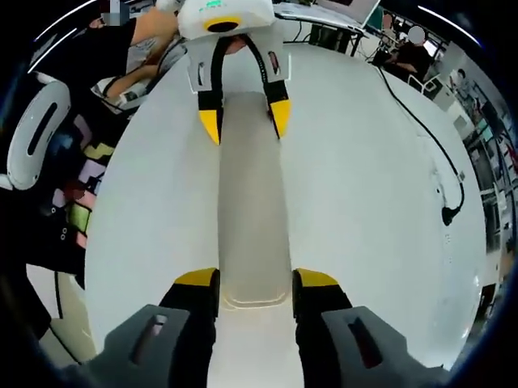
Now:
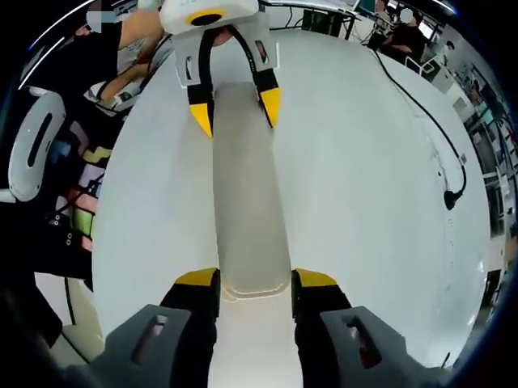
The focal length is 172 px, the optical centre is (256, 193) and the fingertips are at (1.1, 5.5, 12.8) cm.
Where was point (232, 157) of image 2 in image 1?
[242, 164]
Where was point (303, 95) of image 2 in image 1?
[310, 108]
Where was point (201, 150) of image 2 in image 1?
[208, 156]
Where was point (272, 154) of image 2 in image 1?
[279, 165]
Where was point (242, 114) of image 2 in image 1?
[250, 123]
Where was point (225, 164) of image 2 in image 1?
[234, 171]
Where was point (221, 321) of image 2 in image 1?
[219, 326]
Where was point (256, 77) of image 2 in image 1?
[267, 87]
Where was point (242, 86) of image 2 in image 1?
[252, 96]
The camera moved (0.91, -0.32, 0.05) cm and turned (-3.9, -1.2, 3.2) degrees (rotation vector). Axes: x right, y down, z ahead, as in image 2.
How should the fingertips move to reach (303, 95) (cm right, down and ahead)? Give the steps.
Match in image 1: (310, 108)
Lens distortion: too large to triangulate
Depth by eye ≈ 21.6 cm
Right of the camera ≈ 6.8 cm
Down from the camera ≈ -14.4 cm
From the fingertips = (right, down, depth) - fingertips = (6.8, -14.4, 21.6) - (1.1, 5.5, 12.8) = (5.7, -19.9, 8.8) cm
Would the fingertips close on that exact spot? no
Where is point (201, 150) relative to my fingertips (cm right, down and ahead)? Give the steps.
Match in image 1: (208, 156)
Lens distortion: small
Without the rotation = (208, 156) rotated by (3.9, 1.2, -3.2) degrees = (209, 146)
Parallax in x = 209 - 201 = 8 px, too small to triangulate
Depth by eye ≈ 19.0 cm
Right of the camera ≈ -6.4 cm
Down from the camera ≈ -5.0 cm
From the fingertips = (right, down, depth) - fingertips = (-6.4, -5.0, 19.0) - (1.1, 5.5, 12.8) = (-7.5, -10.5, 6.2) cm
Would the fingertips close on that exact spot? no
